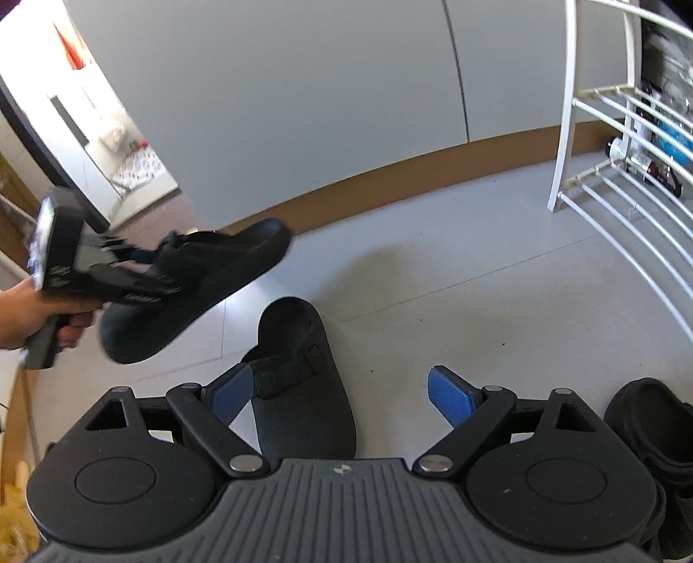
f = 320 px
Input: What depth would a depth sensor at the camera report for the spot at pixel [586, 299] in centimeters?
Output: 36.5 centimeters
Input: Give me the range from the camera to the spot at pixel [427, 363]. I need it in centimeters.
Output: 39.8 centimeters
Input: camera to the spot at pixel [125, 290] distance pls
I need it in centimeters.
Output: 24.0 centimeters
Input: Distance from the spot at pixel [427, 363] to the spot at pixel [277, 24] in centimeters?
Output: 49.5 centimeters
Input: How do the spot at pixel [312, 368] and the spot at pixel [288, 321] compare, which is closer to the camera?
Output: The spot at pixel [312, 368]
Input: Please report the distance between the lens and the spot at pixel [386, 370]. I need it in centimeters.
Output: 41.0 centimeters
Input: how far the spot at pixel [125, 290] from the spot at pixel [312, 368]
I need it in centimeters.
Output: 22.1 centimeters
Input: I need to know if the spot at pixel [277, 24] is closer than 60 centimeters to the camera. True or false?
Output: True
